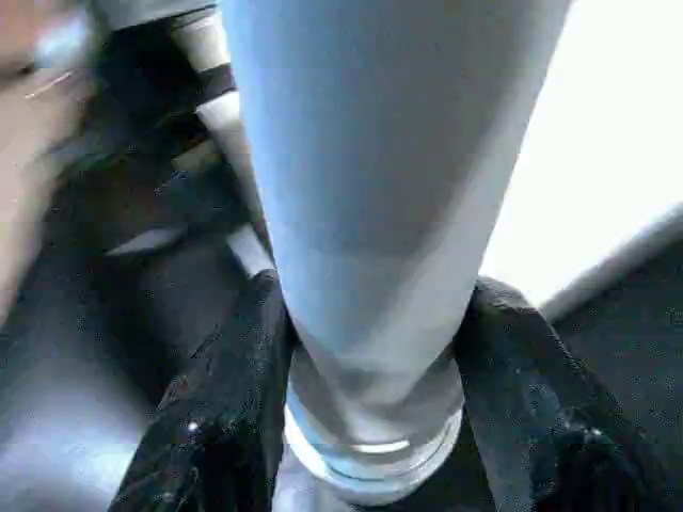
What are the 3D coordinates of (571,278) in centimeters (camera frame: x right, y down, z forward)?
(10.4, 0.9, 18.6)

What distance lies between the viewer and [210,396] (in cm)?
6.2

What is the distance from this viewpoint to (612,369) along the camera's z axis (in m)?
0.180

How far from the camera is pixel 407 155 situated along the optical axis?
0.158ft

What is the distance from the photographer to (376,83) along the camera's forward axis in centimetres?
4.2

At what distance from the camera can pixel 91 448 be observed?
6.40 inches

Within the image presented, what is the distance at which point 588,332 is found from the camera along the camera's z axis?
18.8 cm

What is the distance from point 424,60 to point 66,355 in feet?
0.672

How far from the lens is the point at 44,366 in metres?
0.183

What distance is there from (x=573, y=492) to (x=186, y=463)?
5.3 centimetres

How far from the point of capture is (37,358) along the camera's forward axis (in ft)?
0.606

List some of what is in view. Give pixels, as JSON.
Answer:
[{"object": "leg", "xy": [375, 213]}]

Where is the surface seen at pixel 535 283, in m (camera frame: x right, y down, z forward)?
(0.085, 0.011, 0.181)
